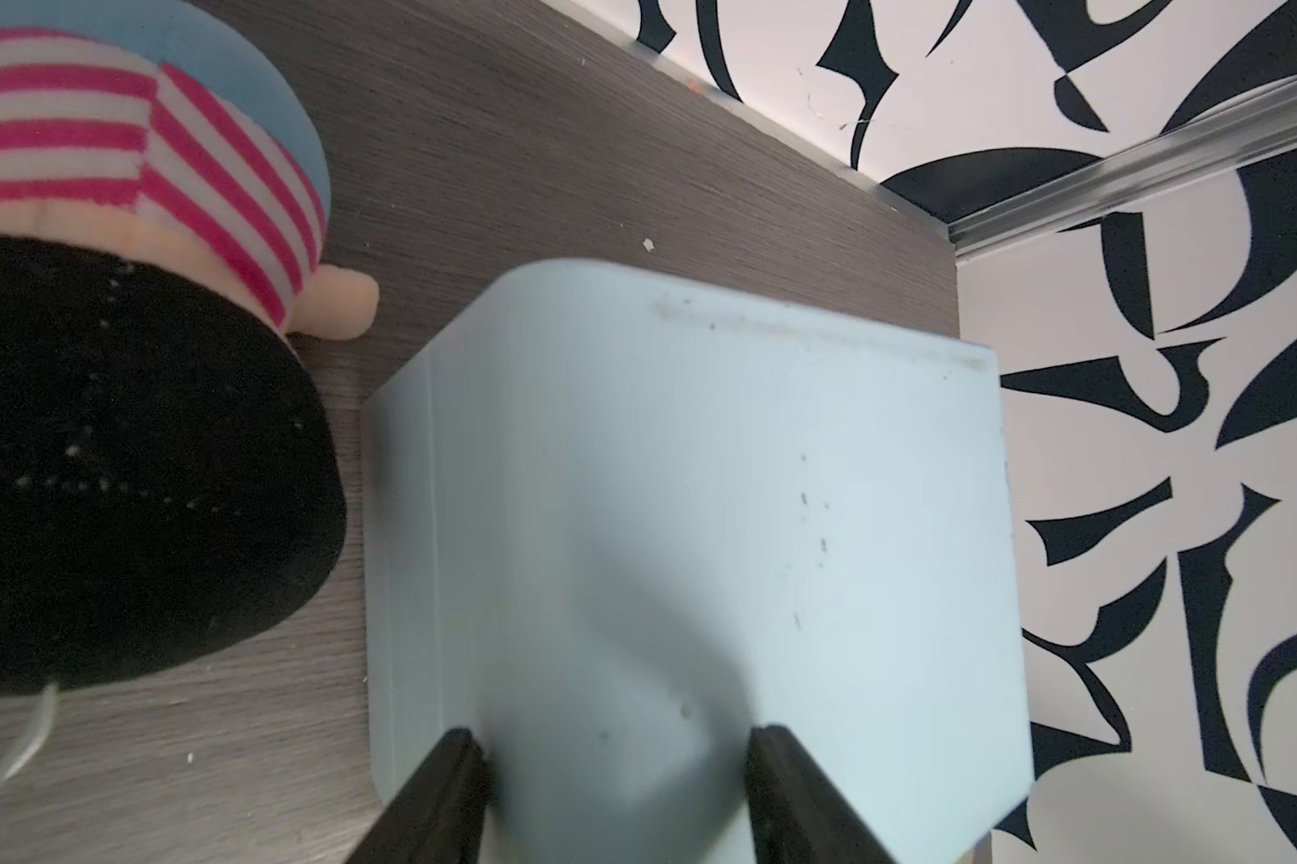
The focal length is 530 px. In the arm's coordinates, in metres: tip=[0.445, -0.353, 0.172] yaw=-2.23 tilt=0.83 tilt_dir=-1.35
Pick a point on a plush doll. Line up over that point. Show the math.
Plush doll: at (86, 494)
Where the gripper would land: (604, 761)
Offset right in the image ≈ -0.081 m
Offset up in the image ≈ 0.045 m
Image right, in the arm's axes = (cos(yaw), sin(yaw)) = (cos(-2.23), sin(-2.23)) = (-0.612, -0.790)
Image up, in the arm's axes = (-sin(yaw), cos(yaw)) = (0.790, -0.612)
Move = offset right × image right + offset up × image up = -0.081 × (-0.612, -0.790) + 0.045 × (0.790, -0.612) = (0.085, 0.036) m
Goal = tip + move = (0.445, -0.353) + (0.085, 0.036) = (0.530, -0.317) m
Length of the move = √(0.085² + 0.036²) = 0.092 m
Lined up before moving (within 0.02 m)? 0.092 ≥ 0.02, so no
